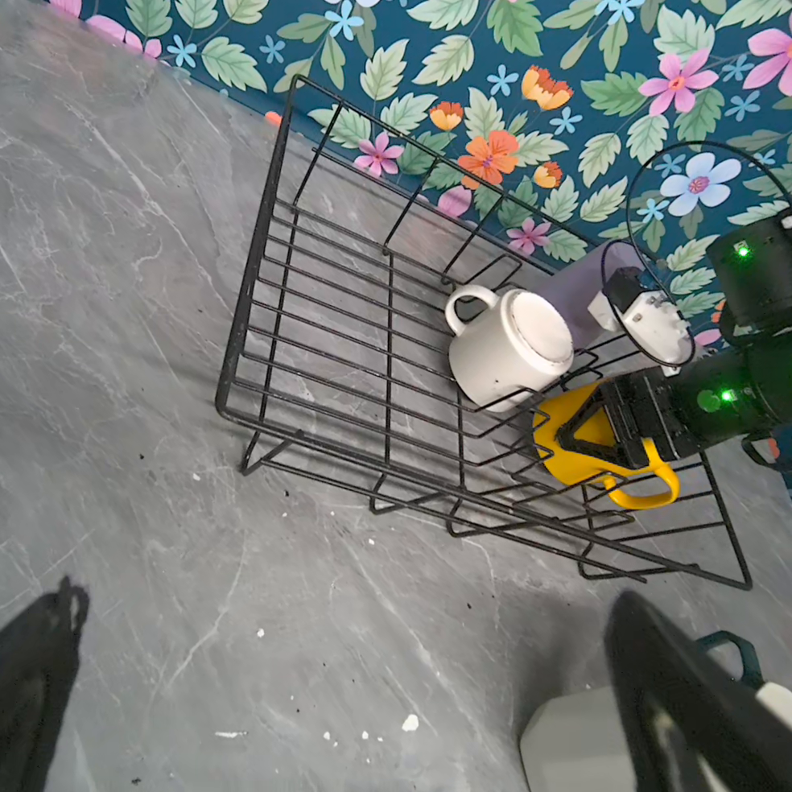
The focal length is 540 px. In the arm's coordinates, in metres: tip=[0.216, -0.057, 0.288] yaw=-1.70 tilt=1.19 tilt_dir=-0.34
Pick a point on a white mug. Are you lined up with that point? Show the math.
White mug: at (512, 348)
Going straight down, the gripper lands at: (96, 735)
Gap right in the picture ≈ 0.255 m
Gap up in the picture ≈ 0.247 m
Picture right, in the arm's axes = (cos(yaw), sin(yaw)) = (cos(-1.70), sin(-1.70)) = (-0.129, -0.992)
Picture up, in the arm's axes = (-sin(yaw), cos(yaw)) = (0.992, -0.129)
Move = gap right × picture right + gap up × picture up = 0.255 × (-0.129, -0.992) + 0.247 × (0.992, -0.129) = (0.212, -0.285) m
New position = tip + move = (0.216, -0.057) + (0.212, -0.285) = (0.428, -0.342) m
Distance to move = √(0.212² + (-0.285)²) = 0.355 m
Lined up (within 0.02 m)? 0.355 ≥ 0.02, so no
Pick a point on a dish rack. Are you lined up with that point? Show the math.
Dish rack: at (340, 389)
Going straight down, the gripper lands at: (96, 735)
Gap right in the picture ≈ 0.141 m
Gap up in the picture ≈ 0.233 m
Picture right, in the arm's axes = (cos(yaw), sin(yaw)) = (cos(-1.70), sin(-1.70)) = (-0.129, -0.992)
Picture up, in the arm's axes = (-sin(yaw), cos(yaw)) = (0.992, -0.129)
Move = gap right × picture right + gap up × picture up = 0.141 × (-0.129, -0.992) + 0.233 × (0.992, -0.129) = (0.213, -0.170) m
New position = tip + move = (0.216, -0.057) + (0.213, -0.170) = (0.429, -0.227) m
Distance to move = √(0.213² + (-0.170)²) = 0.273 m
Lined up (within 0.02 m)? 0.273 ≥ 0.02, so no
